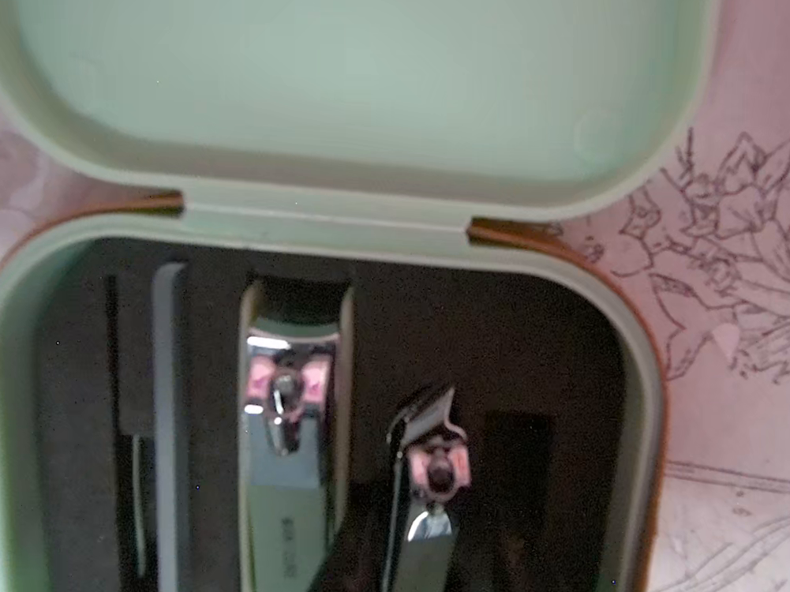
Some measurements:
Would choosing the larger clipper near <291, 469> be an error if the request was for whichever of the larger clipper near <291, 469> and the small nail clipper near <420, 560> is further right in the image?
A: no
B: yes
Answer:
B: yes
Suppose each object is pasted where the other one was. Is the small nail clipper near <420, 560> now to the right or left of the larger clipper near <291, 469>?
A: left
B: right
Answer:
A: left
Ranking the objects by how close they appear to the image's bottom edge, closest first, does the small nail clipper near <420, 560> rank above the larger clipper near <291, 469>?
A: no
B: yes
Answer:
B: yes
